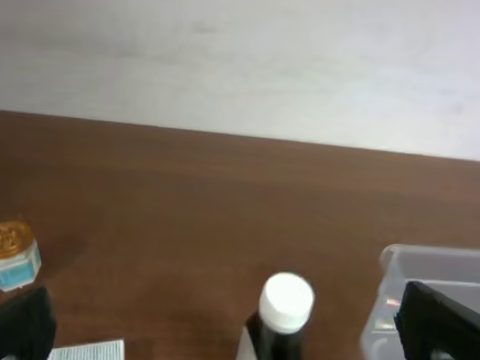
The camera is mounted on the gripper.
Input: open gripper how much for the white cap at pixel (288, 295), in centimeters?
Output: 2.8
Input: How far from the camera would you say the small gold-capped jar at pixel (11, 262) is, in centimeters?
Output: 29.7
